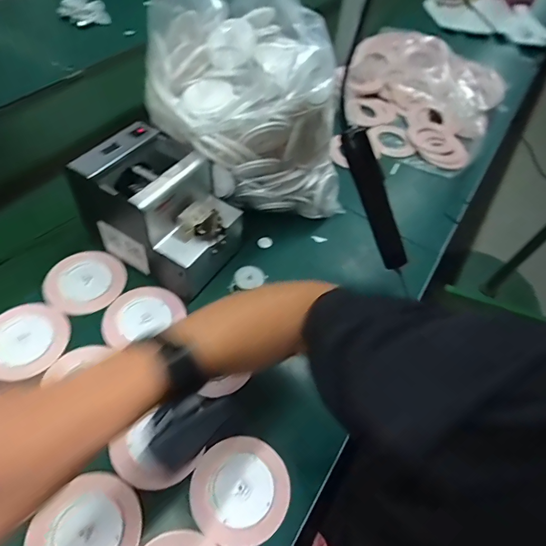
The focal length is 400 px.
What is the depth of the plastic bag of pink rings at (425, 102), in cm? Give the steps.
Edge pixels: (348, 67), (484, 134)
True size ~ 34.0 cm
Apparent size = sqrt((484 - 348)**2 + (134 - 67)**2) = 152 px
Distance = focal length * true size / apparent size = 400 * 34.0 / 152 = 89.5 cm
